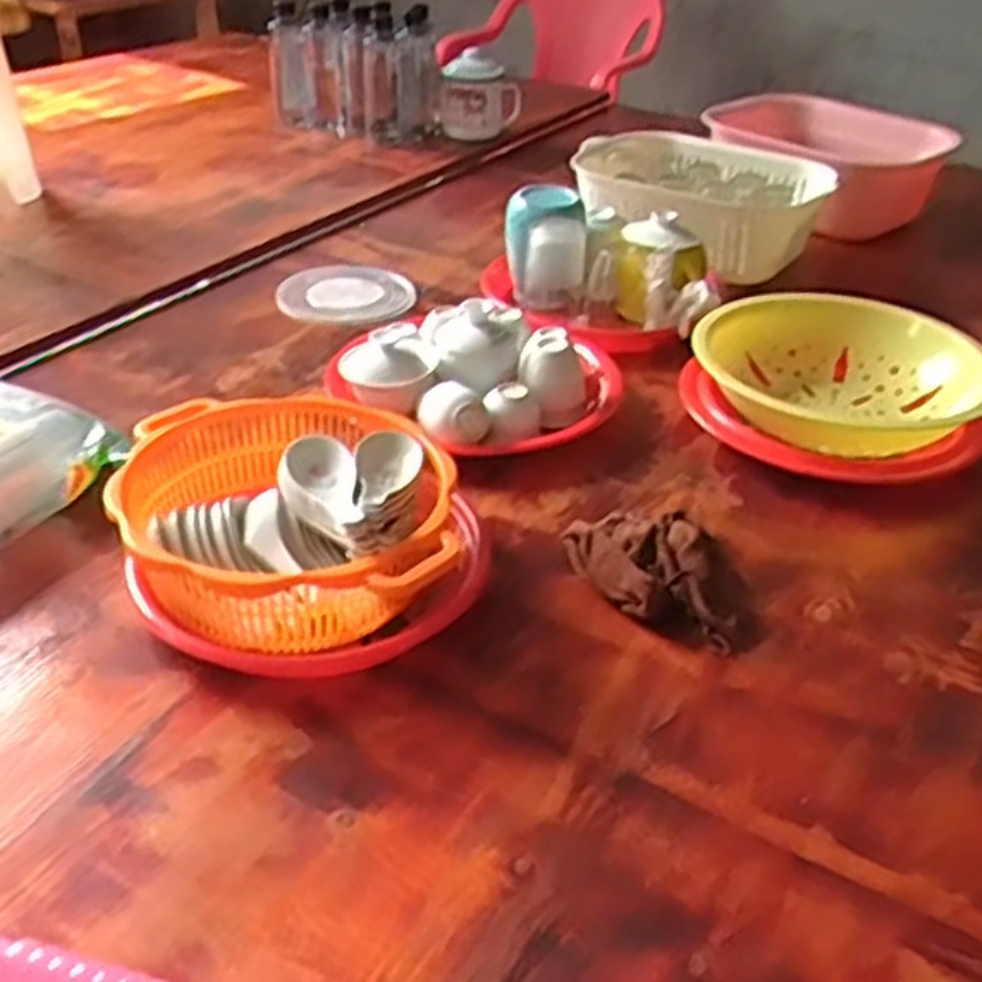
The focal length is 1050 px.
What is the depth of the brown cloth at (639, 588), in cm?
72.2
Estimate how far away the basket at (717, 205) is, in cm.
123.2
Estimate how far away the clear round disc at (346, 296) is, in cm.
110.6
